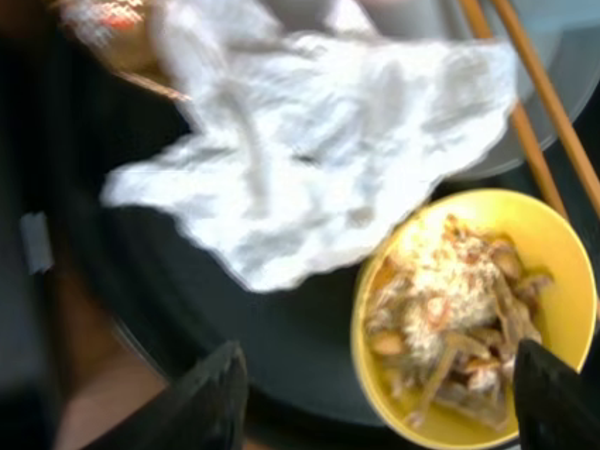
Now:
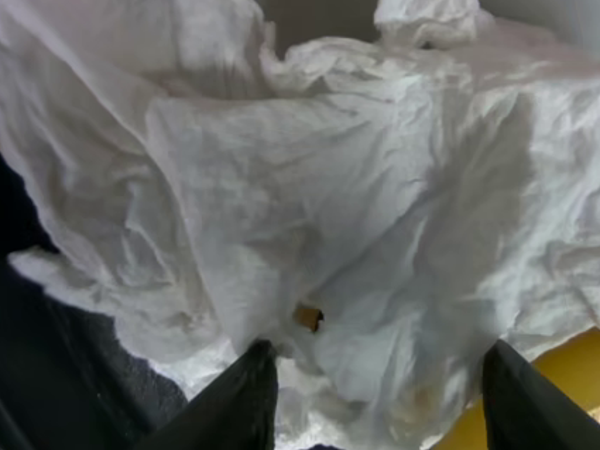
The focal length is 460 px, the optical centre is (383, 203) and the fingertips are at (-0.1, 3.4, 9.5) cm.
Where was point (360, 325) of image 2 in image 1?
[332, 161]
